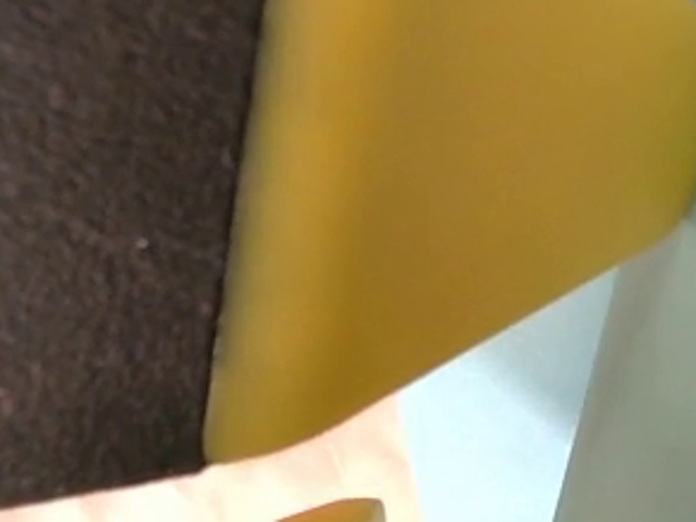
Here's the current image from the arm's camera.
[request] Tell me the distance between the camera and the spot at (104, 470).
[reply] 4.6 cm
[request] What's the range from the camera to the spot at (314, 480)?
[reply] 14.9 cm
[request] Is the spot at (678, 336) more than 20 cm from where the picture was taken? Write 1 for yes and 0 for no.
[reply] 0
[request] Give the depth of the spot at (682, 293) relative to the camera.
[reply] 9.7 cm
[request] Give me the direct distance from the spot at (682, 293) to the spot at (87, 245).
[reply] 7.2 cm
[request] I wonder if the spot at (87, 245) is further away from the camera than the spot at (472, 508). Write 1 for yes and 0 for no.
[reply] 0
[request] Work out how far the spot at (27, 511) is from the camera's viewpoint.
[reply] 21.8 cm
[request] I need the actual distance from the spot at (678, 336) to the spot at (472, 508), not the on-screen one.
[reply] 4.2 cm
